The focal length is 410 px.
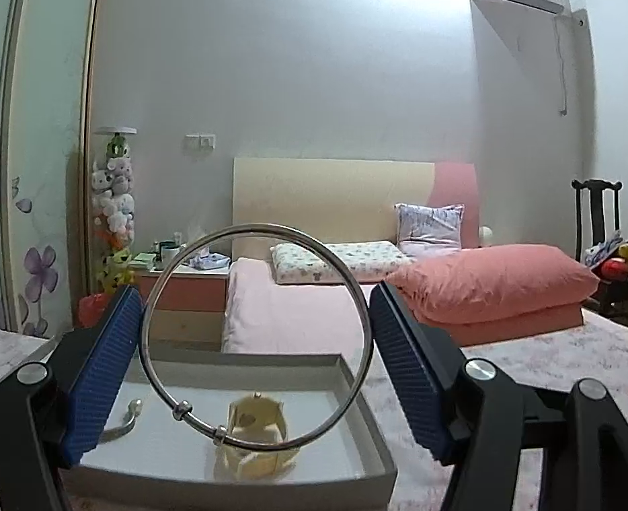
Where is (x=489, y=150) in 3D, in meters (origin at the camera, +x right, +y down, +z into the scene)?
(1.181, -0.641, 2.516)

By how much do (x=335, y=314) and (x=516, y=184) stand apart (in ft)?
5.824

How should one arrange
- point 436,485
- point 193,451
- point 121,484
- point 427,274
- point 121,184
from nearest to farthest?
1. point 121,484
2. point 436,485
3. point 193,451
4. point 427,274
5. point 121,184

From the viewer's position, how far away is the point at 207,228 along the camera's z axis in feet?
7.557

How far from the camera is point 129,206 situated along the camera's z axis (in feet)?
6.758

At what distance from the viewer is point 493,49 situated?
2.419 m

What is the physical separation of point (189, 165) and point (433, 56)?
1667 mm

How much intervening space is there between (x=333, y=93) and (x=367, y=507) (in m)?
2.324

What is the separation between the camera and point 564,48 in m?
2.517

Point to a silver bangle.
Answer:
(256, 338)

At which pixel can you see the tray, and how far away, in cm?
(369,425), 32.8 cm

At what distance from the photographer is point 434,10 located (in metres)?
2.306

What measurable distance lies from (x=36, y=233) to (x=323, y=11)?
203.0cm

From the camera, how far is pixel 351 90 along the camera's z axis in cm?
230.8

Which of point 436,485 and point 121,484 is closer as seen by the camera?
point 121,484

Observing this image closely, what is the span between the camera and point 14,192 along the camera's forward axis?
136.6cm

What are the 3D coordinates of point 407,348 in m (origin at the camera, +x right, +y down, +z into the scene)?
(0.022, 0.022, 0.095)

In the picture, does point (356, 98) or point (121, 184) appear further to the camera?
point (356, 98)

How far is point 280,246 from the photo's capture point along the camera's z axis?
86.73 inches
